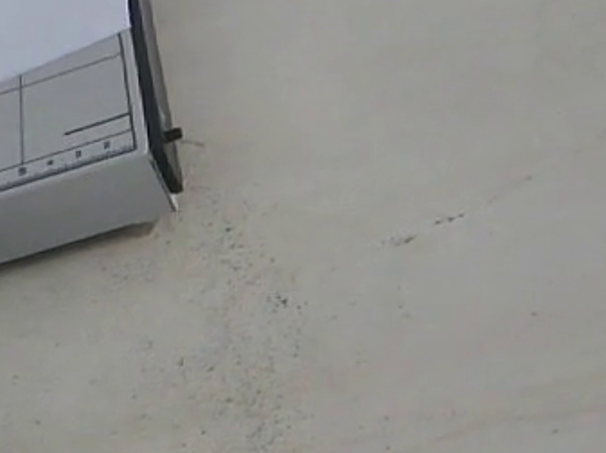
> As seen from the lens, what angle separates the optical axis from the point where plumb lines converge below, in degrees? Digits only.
40
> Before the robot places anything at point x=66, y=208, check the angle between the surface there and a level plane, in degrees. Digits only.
90
